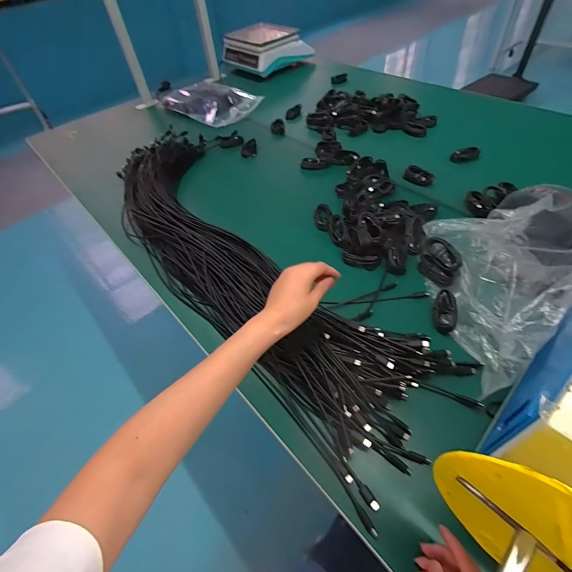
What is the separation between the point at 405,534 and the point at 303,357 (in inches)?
9.36

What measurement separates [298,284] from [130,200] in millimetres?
594

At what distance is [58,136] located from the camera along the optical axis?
1.138 metres

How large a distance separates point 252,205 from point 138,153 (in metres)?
0.402

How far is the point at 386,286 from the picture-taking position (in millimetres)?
598

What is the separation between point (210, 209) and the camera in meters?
0.824

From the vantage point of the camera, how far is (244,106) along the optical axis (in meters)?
1.119

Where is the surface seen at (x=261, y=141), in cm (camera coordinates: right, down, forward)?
(-7.5, -44.0, 99.2)

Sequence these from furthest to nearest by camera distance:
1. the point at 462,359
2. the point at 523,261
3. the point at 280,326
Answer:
the point at 523,261 → the point at 462,359 → the point at 280,326

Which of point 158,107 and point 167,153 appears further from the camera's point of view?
point 158,107

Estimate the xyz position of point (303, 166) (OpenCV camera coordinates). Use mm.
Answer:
(47, -327, 888)

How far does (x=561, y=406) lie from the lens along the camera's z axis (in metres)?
0.227

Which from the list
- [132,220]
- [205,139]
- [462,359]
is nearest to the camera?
[462,359]

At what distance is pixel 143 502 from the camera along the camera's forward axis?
0.991 feet

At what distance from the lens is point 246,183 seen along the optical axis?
89.5cm

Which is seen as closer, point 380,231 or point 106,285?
point 380,231

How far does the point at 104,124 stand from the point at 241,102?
0.535 meters

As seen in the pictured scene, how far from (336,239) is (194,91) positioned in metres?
0.957

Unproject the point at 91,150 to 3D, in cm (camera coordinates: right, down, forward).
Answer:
(-73.7, -51.2, 123.4)

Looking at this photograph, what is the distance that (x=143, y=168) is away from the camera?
0.836m

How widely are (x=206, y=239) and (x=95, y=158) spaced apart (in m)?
0.901

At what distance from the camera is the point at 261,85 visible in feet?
4.217

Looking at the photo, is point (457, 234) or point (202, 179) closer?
point (457, 234)
